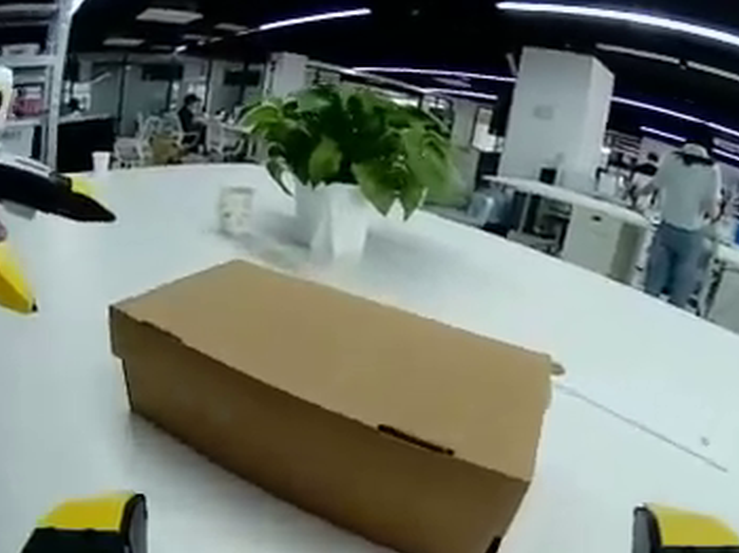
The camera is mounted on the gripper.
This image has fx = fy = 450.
How distant is point column 182, row 180 from the small cup near column 237, row 205? Report lengths in millimetres.
Answer:
637 millimeters or so.
How long would a straight line from the shoe box near column 338, row 399 to point column 683, row 182 be? Report lengths in millimetres.
Answer:
roughly 2794 millimeters
Please determine whether the plant near column 349, row 153 is closer to the camera than the shoe box near column 338, row 399.
Answer:
no
How far from the camera would you say the small cup near column 237, row 205 is? Report lengths in millimetres.
Answer:
Estimated at 820 millimeters.
Find the distance between point column 370, row 528 and the camera. Report lengths in millimetres.
Answer:
238 millimeters from the camera.
